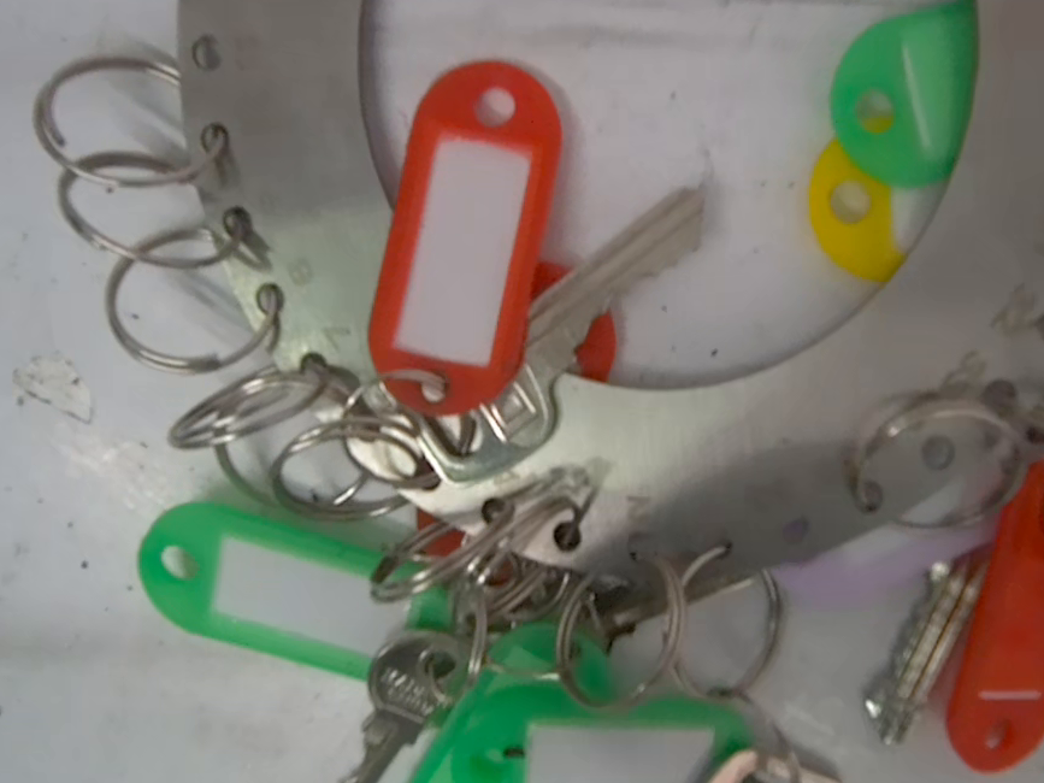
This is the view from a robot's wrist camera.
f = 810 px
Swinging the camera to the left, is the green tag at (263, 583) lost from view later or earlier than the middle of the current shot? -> later
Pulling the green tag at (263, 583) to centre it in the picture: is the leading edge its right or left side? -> right
